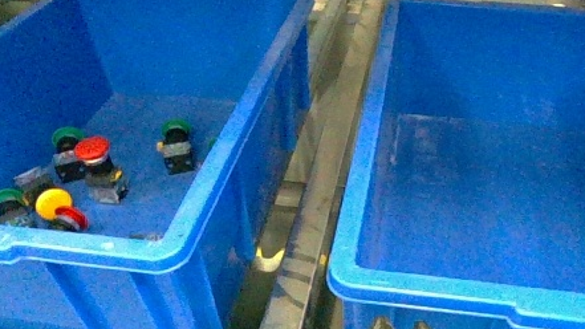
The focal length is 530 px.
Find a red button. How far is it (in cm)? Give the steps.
Pixel: (92, 149)
Opposite edges: (74, 149), (109, 149)
Span in pixels = 109 - 74 = 35 px
True span ~ 4.0 cm
Depth = focal length * true span / span in pixels = 530 * 4.0 / 35 = 60.6 cm
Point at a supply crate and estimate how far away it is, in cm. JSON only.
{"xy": [126, 255], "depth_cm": 35.1}
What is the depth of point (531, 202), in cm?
65.2
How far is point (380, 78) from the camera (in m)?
0.538
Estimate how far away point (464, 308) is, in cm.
32.5
